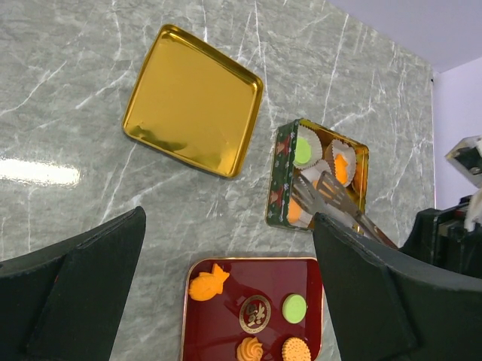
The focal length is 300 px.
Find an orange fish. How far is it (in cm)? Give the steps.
Pixel: (206, 285)
Edge pixels: (194, 299), (222, 270)
Apparent span = sqrt((222 - 194)^2 + (299 - 270)^2) = 40 px
True span ≈ 5.3 cm
Depth = focal length * true span / apparent span = 300 * 5.3 / 40 = 39.8 cm
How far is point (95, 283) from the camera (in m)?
0.099
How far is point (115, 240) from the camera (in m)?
0.116
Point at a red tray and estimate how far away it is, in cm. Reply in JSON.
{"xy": [213, 332], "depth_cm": 40.4}
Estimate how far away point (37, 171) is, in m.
0.323
